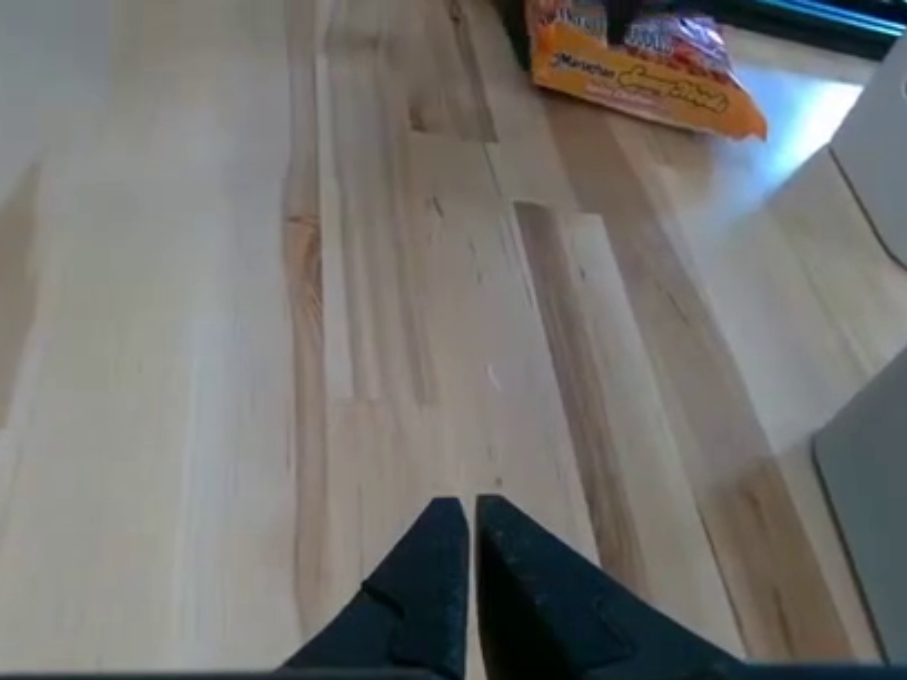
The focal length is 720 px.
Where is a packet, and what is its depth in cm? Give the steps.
Pixel: (663, 76)
Endpoints: (530, 35), (736, 80)
Size in pixels = sqrt((736 - 530)^2 + (80 - 35)^2) = 211 px
Actual size: about 11.0 cm
Distance = focal length * actual size / size in pixels = 720 * 11.0 / 211 = 37.5 cm
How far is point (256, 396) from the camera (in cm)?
23.4
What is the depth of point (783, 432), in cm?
29.0
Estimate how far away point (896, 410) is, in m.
0.24
